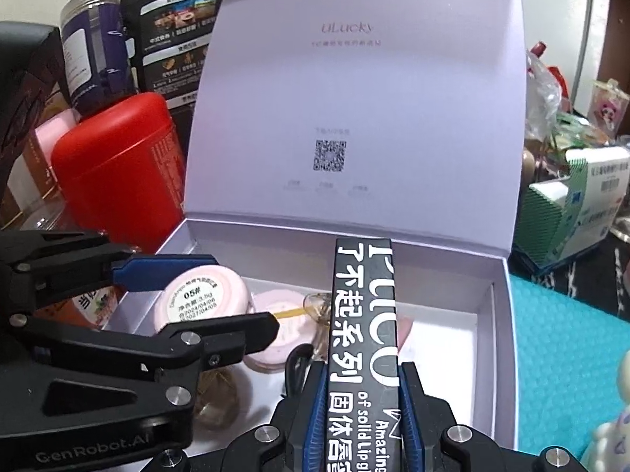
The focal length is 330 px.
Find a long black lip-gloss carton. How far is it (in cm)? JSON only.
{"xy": [362, 466], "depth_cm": 9.1}
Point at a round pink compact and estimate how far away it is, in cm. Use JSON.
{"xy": [206, 292], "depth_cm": 13.3}
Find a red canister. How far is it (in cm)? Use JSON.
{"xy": [117, 166], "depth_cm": 15.2}
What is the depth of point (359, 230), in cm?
18.7
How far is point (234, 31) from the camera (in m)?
0.170
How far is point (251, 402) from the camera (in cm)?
17.6
